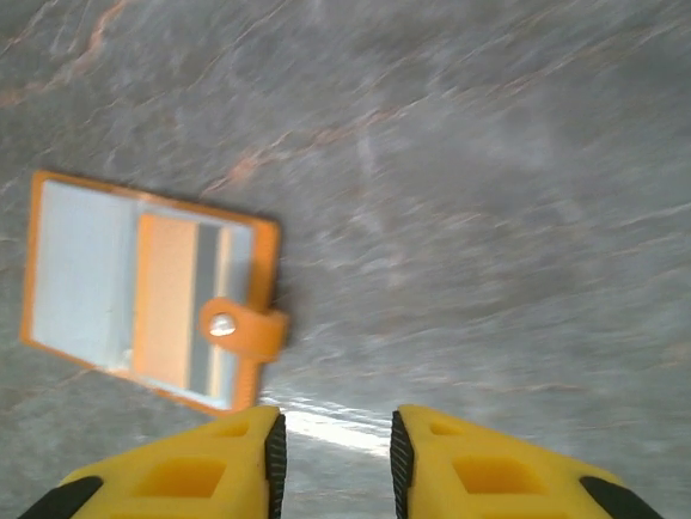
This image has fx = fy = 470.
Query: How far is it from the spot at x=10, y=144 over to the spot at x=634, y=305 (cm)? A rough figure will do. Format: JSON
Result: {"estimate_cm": 33}
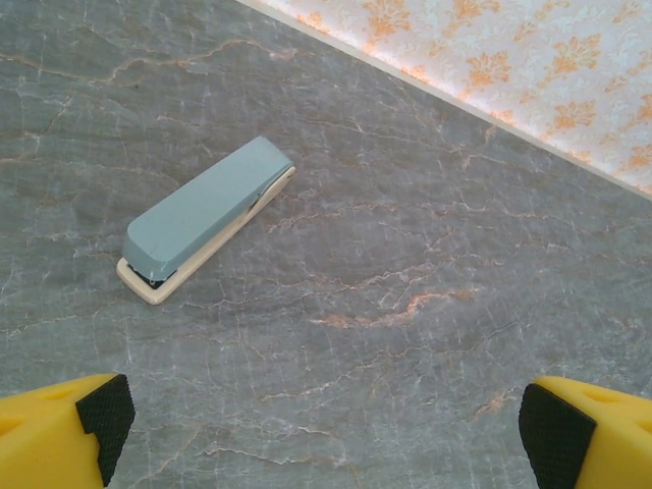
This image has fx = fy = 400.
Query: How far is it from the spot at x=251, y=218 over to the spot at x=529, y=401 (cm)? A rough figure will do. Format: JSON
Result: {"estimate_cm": 27}
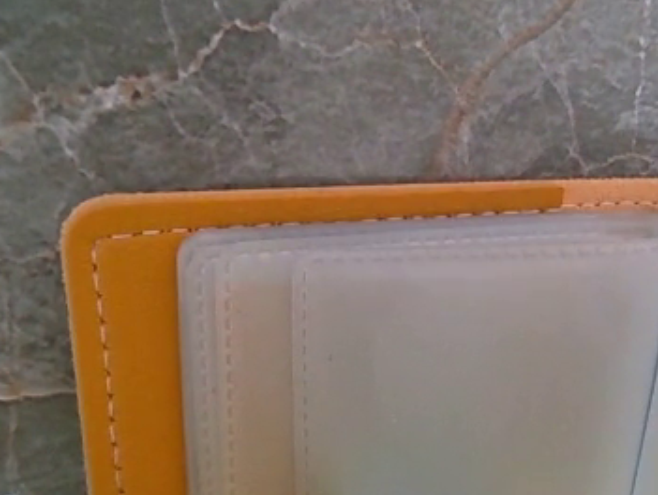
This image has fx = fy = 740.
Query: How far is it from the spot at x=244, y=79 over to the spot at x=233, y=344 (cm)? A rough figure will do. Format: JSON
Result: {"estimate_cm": 3}
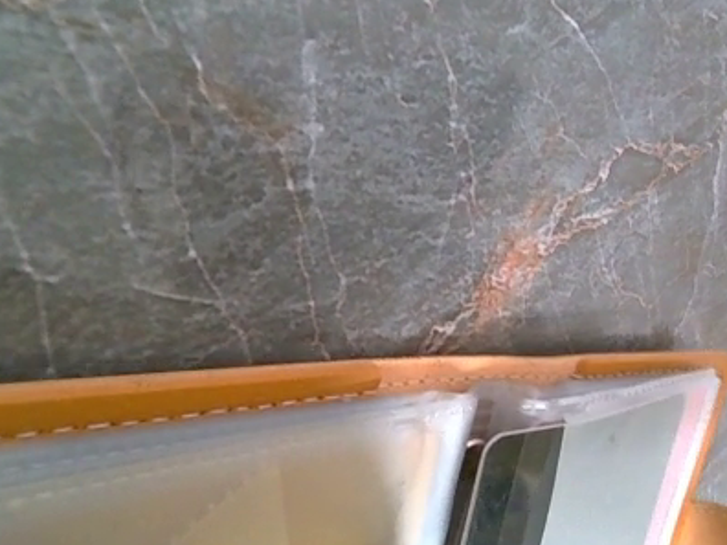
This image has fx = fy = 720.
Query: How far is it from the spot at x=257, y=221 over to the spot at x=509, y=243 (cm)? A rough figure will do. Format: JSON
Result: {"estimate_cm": 4}
